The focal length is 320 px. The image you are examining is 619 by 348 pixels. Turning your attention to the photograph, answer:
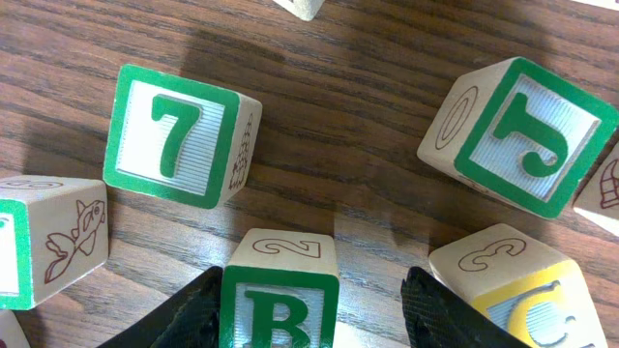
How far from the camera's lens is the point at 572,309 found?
80mm

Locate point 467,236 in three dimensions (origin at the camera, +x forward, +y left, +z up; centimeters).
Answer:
(10.8, -5.4, -2.1)

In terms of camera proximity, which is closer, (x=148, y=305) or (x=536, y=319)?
(x=536, y=319)

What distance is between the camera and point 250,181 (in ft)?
0.35

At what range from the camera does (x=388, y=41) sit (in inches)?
3.95

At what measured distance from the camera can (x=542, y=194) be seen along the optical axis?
76 mm

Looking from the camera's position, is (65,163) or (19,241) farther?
(65,163)

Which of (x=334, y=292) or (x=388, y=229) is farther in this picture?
(x=388, y=229)

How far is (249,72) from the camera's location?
0.10 m

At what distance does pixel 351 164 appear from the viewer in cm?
10.6

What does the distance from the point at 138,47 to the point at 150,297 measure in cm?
8.8

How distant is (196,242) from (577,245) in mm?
133

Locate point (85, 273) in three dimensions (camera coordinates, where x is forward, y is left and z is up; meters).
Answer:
(0.101, 0.074, -0.032)

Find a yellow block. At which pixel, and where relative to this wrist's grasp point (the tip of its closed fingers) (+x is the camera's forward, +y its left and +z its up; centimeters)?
(523, 289), offset (-1.6, -5.5, 0.4)

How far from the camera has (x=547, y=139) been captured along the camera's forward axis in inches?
2.90

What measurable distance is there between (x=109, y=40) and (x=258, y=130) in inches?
2.24

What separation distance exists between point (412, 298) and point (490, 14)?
0.297ft

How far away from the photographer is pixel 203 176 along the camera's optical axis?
0.08m
